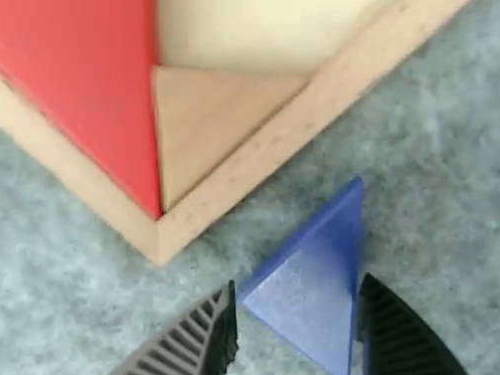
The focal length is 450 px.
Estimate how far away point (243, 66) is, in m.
0.105
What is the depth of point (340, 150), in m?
0.117
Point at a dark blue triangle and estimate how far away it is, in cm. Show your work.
Position in the image: (314, 287)
Opposite edges: (252, 274), (358, 281)
Span in the image = √((358 - 252)² + (281 - 274)²) = 106 px
Physical span ≈ 2.9 cm
Distance = focal length × physical span / span in the image = 450 × 2.9 / 106 = 12.3 cm
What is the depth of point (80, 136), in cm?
10.4
